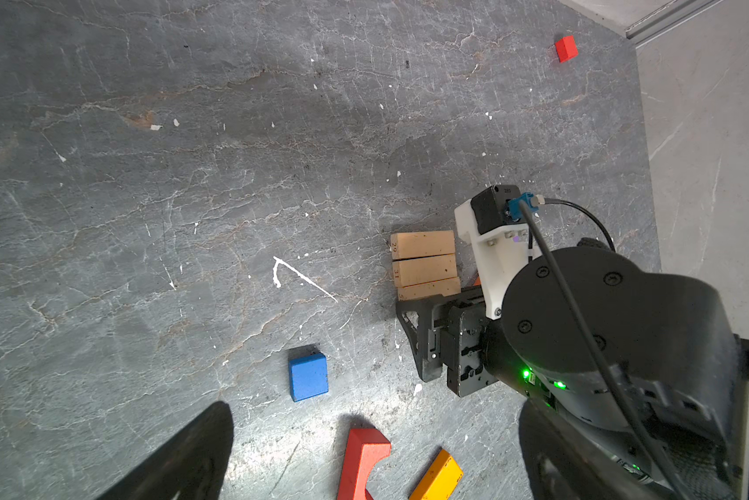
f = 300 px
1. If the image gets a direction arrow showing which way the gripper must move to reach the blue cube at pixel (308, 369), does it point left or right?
Left
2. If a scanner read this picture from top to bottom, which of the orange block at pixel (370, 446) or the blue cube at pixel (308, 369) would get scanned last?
The orange block
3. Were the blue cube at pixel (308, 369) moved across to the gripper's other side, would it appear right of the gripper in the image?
Yes
